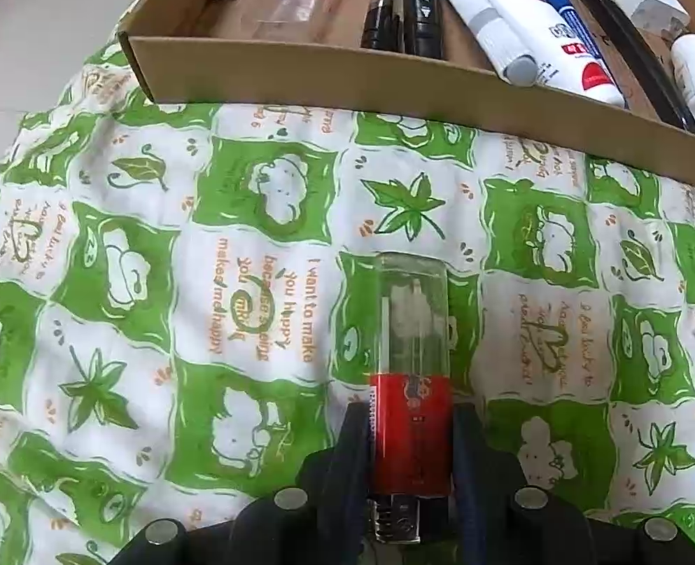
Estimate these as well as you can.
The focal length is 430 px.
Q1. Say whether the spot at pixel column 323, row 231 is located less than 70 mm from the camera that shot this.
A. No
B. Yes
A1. A. No

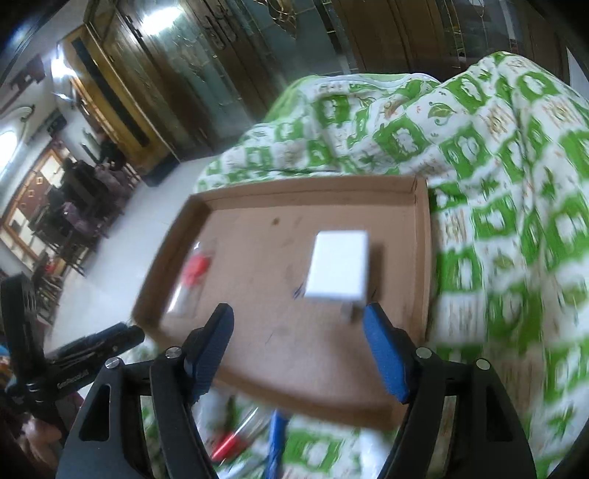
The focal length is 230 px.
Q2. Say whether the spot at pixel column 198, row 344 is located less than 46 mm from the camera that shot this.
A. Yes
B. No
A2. B. No

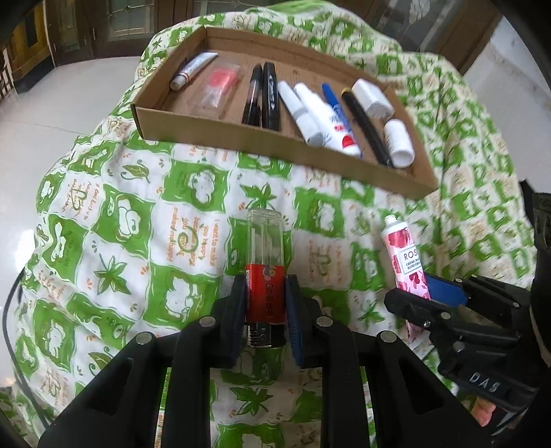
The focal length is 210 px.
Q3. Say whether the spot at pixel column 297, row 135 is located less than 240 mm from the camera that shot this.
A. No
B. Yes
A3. B. Yes

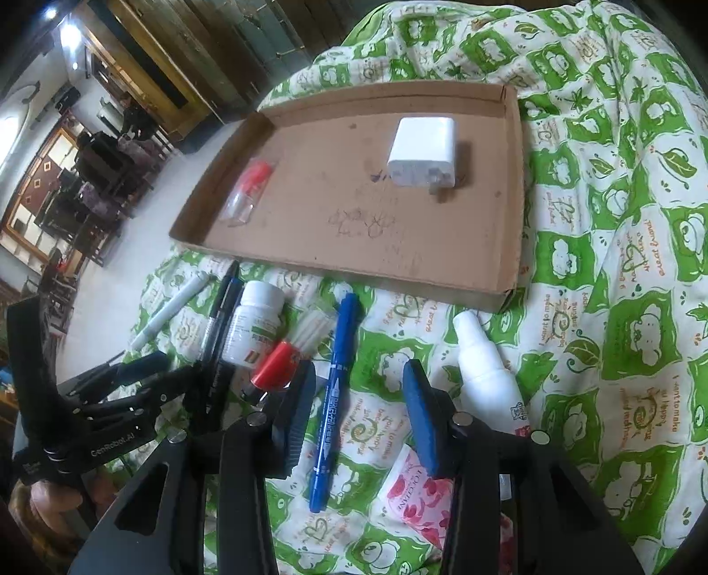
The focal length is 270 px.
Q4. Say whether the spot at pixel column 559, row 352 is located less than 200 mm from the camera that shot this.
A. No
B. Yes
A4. B. Yes

